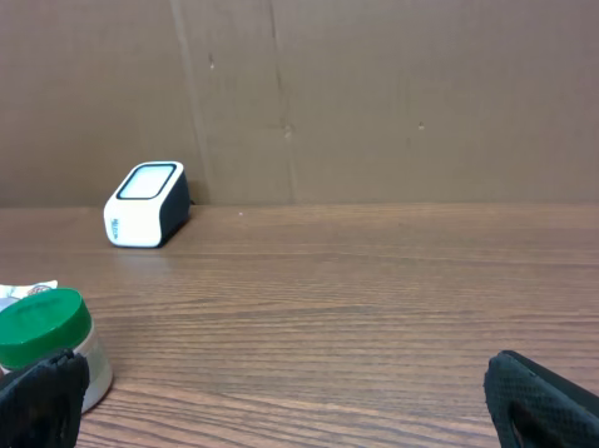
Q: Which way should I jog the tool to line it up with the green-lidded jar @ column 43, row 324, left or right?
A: left
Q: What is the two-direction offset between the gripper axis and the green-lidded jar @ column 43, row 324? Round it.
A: It's 18 centimetres left and 12 centimetres down.
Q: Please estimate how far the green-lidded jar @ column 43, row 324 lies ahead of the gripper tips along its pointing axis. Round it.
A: Around 16 centimetres to go.
